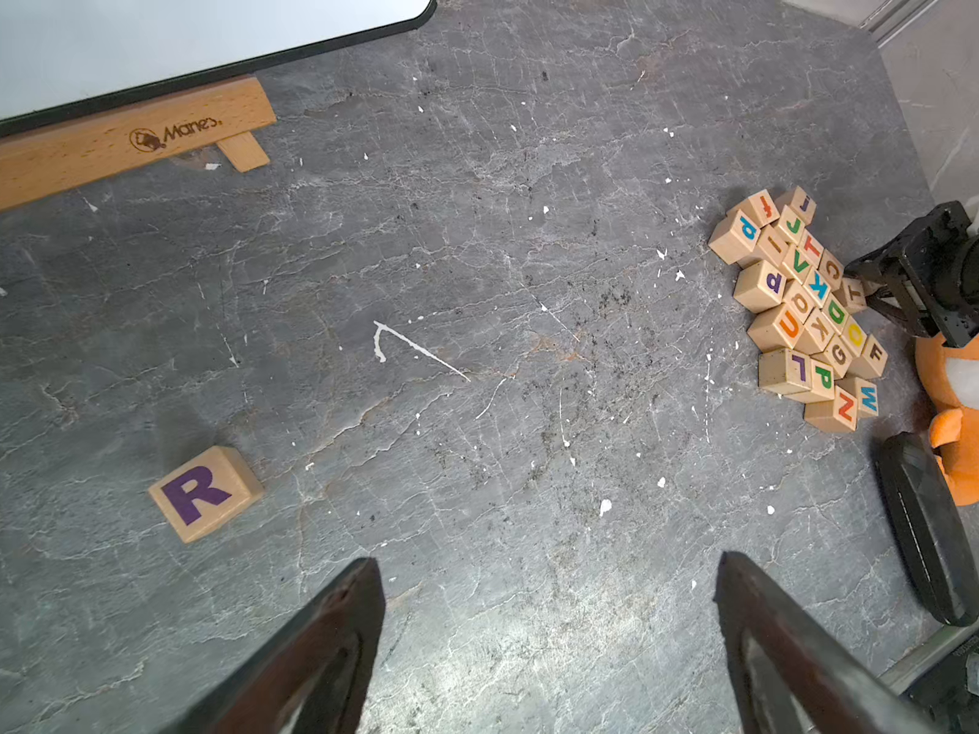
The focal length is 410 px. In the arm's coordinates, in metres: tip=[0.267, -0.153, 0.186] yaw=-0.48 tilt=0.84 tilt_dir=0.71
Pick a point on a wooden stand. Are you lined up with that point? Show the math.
Wooden stand: at (180, 128)
Spot straight below the gripper: (440, 523)
Offset right in the image ≈ -0.141 m
Offset up in the image ≈ 0.172 m
Image right, in the arm's axes = (cos(yaw), sin(yaw)) = (cos(-0.48), sin(-0.48)) = (0.887, -0.462)
Image up, in the arm's axes = (-sin(yaw), cos(yaw)) = (0.462, 0.887)
Move = offset right × image right + offset up × image up = -0.141 × (0.887, -0.462) + 0.172 × (0.462, 0.887) = (-0.046, 0.218) m
New position = tip + move = (0.267, -0.153) + (-0.046, 0.218) = (0.221, 0.065) m
Distance to move = √((-0.046)² + 0.218²) = 0.223 m
Lined up (within 0.02 m)? 0.223 ≥ 0.02, so no
